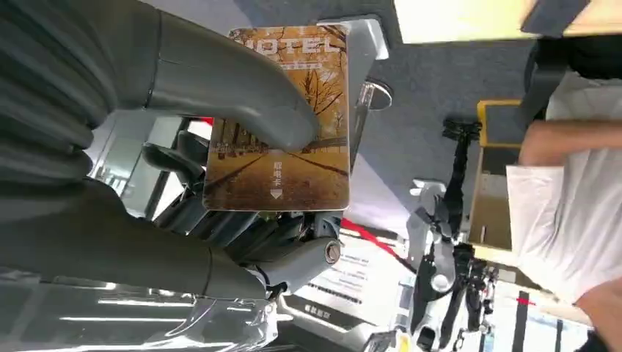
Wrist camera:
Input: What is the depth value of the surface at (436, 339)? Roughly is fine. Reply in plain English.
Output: The depth is 5 ft.
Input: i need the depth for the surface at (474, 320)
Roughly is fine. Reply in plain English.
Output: Looks like 11 ft.
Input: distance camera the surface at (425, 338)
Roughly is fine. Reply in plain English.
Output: 5 ft, roughly.
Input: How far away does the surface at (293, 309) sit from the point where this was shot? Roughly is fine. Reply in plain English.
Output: It's 21 ft away.
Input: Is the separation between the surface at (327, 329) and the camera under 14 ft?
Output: no
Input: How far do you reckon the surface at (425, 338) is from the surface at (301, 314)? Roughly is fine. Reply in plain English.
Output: About 17 ft, straight-line.
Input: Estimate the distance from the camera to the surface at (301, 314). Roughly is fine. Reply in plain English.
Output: Around 21 ft.
